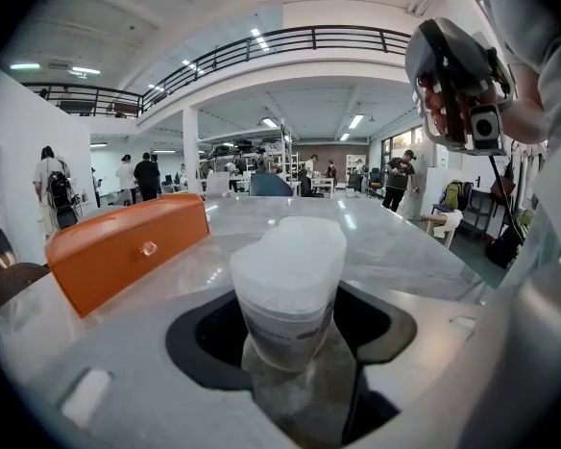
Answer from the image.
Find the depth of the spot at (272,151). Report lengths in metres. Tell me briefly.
Approximately 2.29 metres.
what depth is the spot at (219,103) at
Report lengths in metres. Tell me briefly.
Depth: 2.73 metres.
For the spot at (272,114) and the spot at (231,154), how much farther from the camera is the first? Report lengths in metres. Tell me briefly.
Something like 1.16 metres.
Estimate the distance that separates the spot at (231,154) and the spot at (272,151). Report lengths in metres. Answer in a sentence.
I'd say 0.84 metres.
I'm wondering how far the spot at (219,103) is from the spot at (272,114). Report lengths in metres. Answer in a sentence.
I get 1.62 metres.
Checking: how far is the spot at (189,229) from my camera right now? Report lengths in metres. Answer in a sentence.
I'd estimate 0.23 metres.
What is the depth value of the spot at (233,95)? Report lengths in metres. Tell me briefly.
Somewhere near 2.06 metres.
